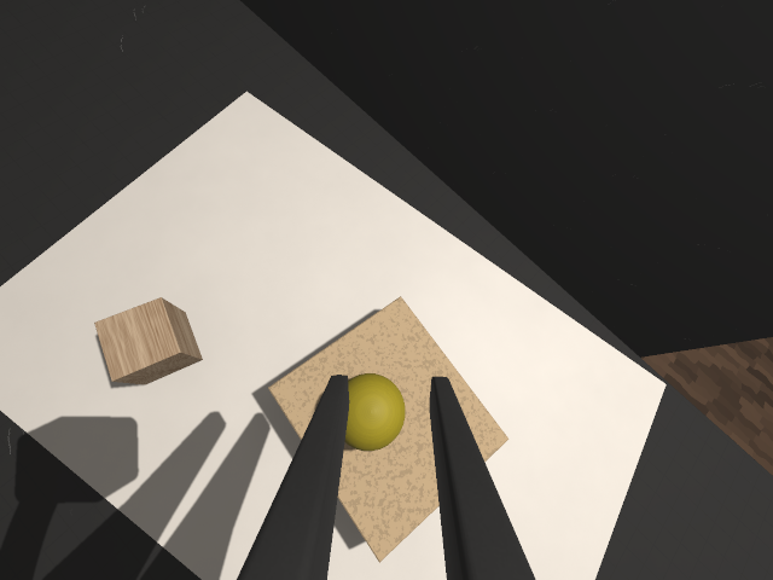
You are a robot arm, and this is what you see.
* **the box at (406, 465) left or right of hand:** Right
* **the cube at (147, 342) left or right of hand:** Left
* **pixel (646, 504) left or right of hand:** Right
